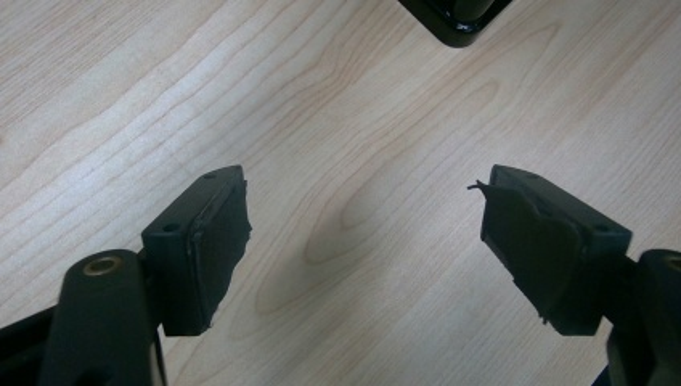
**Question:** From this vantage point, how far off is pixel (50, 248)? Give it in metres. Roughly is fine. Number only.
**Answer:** 0.15

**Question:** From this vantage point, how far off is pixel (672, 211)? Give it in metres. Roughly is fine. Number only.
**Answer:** 0.17

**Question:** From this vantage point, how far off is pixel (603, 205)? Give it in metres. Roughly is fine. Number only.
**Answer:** 0.17

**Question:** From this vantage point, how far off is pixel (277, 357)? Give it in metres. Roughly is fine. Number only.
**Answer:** 0.15

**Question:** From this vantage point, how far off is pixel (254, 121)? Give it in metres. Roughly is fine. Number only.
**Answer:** 0.16

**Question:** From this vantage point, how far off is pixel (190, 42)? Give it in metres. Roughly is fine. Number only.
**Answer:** 0.16

